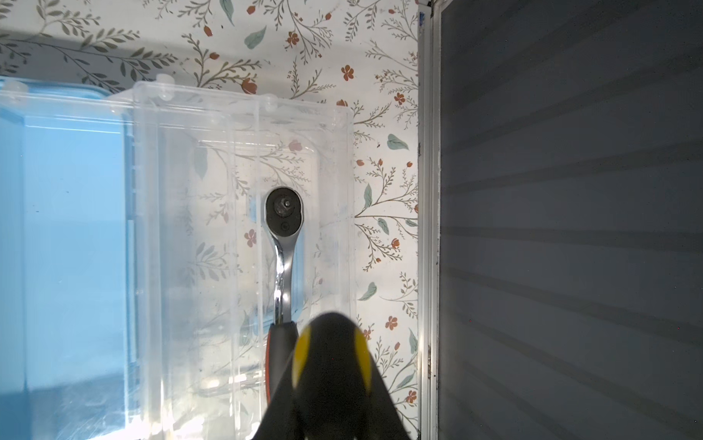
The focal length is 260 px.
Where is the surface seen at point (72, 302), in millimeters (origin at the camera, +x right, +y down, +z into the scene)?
(-245, 68, 208)

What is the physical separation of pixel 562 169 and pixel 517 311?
0.474 ft

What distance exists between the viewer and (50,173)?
0.662 ft

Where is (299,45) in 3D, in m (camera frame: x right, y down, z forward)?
(-0.060, -0.184, 0.287)

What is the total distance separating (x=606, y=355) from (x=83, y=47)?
512 millimetres

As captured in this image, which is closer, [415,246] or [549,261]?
[549,261]

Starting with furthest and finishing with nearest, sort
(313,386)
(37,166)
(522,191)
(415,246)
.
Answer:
(415,246), (522,191), (37,166), (313,386)

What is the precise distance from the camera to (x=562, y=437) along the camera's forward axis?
0.258 metres

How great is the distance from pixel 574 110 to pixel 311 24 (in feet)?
0.908

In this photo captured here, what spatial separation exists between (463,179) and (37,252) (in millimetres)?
461

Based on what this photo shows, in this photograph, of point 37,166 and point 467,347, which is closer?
point 37,166

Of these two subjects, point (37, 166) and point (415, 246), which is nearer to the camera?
point (37, 166)

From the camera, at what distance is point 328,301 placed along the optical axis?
0.980 feet

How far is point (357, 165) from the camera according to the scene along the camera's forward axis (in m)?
0.313

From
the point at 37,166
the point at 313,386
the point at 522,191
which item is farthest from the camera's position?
the point at 522,191

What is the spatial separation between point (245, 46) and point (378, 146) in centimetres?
18.0

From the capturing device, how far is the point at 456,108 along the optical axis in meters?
0.383

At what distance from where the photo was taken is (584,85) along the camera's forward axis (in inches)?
9.57

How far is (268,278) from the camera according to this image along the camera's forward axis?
0.273 metres

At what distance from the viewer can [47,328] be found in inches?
7.94

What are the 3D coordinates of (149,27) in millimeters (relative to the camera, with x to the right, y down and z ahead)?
(-195, -173, 232)

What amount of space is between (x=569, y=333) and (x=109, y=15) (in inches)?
19.80

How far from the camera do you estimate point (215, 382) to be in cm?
25.3
